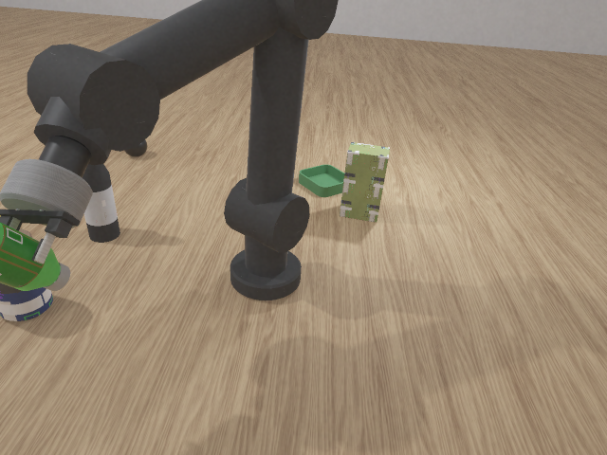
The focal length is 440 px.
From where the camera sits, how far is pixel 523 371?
68.5 centimetres

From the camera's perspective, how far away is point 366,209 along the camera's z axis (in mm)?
1031

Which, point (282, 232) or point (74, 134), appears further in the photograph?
point (282, 232)

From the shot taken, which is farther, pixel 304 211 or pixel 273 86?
pixel 304 211

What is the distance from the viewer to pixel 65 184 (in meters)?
0.443

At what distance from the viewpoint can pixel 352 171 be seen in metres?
0.990

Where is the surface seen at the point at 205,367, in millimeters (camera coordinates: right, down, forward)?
(-145, 207, 650)

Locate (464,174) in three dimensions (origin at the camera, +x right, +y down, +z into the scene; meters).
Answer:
(0.483, -0.158, 1.319)

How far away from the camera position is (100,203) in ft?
2.811

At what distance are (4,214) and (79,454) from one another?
29.8cm

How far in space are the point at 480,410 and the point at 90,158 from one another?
60.6 cm

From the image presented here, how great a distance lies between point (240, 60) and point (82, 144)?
2.188m

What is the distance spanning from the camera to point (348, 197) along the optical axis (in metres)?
1.026

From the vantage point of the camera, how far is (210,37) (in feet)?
1.737

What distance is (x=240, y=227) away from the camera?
29.26 inches

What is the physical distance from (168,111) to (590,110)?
1.899 metres

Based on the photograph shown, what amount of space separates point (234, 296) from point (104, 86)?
43.2cm

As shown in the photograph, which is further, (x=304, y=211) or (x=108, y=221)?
(x=108, y=221)

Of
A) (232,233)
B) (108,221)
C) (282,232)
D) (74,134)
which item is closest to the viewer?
(74,134)

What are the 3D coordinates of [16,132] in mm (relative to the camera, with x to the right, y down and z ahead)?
(-894, -297, 1369)

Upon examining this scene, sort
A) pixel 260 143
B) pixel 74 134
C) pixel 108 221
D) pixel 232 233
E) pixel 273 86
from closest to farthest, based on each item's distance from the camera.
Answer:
pixel 74 134 < pixel 273 86 < pixel 260 143 < pixel 108 221 < pixel 232 233

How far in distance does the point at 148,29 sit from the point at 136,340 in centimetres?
44.9

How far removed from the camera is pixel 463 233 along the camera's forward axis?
3.370 feet
